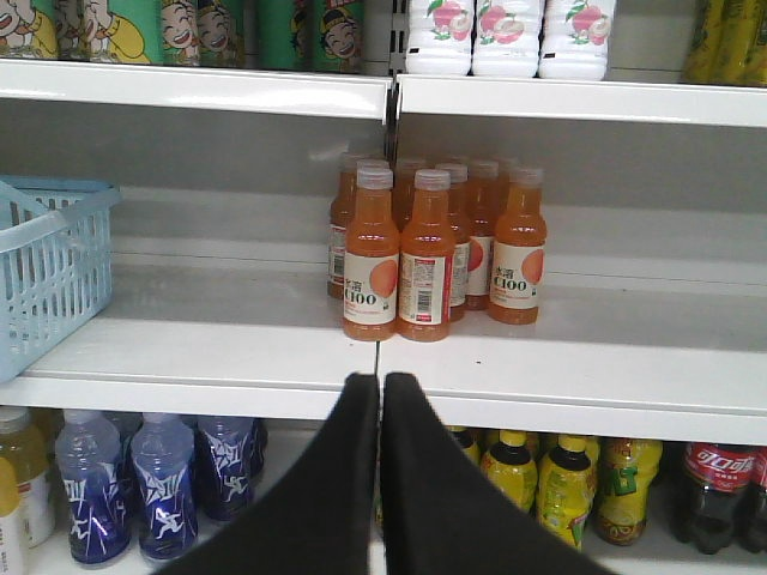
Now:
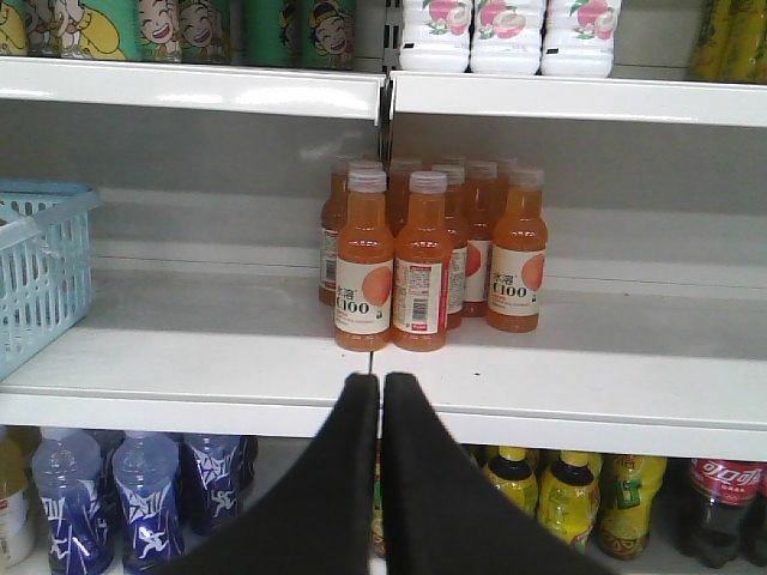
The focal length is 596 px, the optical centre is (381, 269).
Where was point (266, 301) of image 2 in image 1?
[277, 294]
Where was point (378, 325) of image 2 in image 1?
[384, 316]
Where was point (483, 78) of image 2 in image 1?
[484, 81]
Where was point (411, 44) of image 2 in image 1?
[416, 49]
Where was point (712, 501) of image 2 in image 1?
[706, 488]
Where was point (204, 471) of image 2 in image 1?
[217, 457]
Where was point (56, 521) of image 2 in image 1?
[78, 502]
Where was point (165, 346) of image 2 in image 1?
[182, 335]
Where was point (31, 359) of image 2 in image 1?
[56, 347]
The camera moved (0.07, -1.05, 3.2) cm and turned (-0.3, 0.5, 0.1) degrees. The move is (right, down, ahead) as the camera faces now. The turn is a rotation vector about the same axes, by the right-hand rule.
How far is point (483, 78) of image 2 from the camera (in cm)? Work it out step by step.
Same point in image 1: (484, 81)
Lens distortion: small
Without the rotation = (484, 81) rotated by (0.3, -0.5, -0.1) degrees = (478, 78)
Disparity in x = 478 - 483 = -5 px, too small to triangulate
Depth by eye ≈ 45.2 cm
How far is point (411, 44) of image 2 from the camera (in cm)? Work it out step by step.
Same point in image 1: (416, 49)
Lens distortion: small
Without the rotation = (416, 49) rotated by (0.3, -0.5, -0.1) degrees = (410, 45)
Disparity in x = 410 - 411 = -1 px, too small to triangulate
Depth by eye ≈ 53.3 cm
